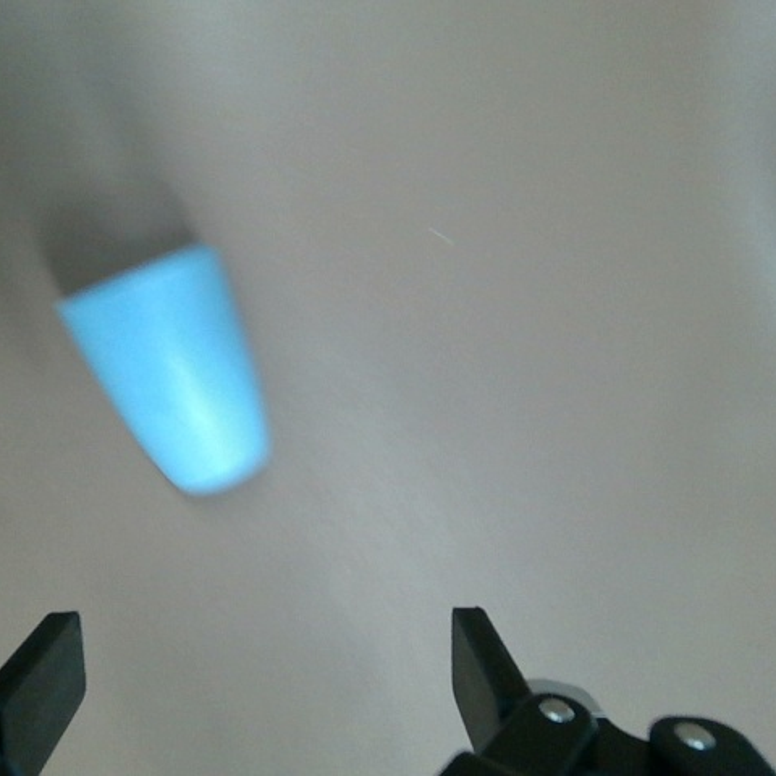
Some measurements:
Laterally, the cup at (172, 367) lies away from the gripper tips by 2.0 in left.
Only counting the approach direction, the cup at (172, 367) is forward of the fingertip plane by 5.0 in.
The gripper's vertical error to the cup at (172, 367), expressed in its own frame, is 2.2 in up.
